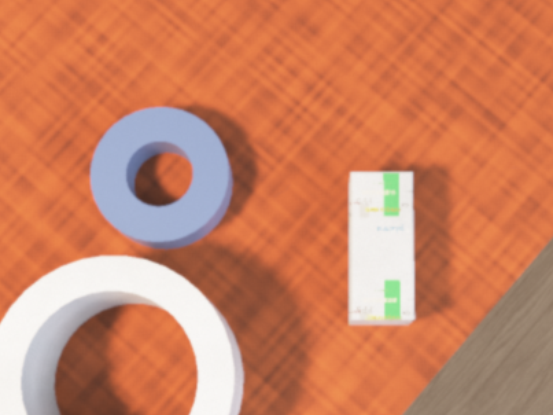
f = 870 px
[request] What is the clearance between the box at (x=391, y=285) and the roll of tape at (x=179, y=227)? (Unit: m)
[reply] About 0.058m.
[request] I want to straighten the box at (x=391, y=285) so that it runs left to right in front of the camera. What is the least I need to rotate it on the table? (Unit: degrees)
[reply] About 89°.
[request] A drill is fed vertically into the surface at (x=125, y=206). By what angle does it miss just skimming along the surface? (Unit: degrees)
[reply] About 90°.
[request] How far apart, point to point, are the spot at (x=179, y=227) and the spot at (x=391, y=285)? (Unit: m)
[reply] About 0.104m.
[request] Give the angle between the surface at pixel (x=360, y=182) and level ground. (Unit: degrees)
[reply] About 0°.
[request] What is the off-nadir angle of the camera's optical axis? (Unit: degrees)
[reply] About 13°.
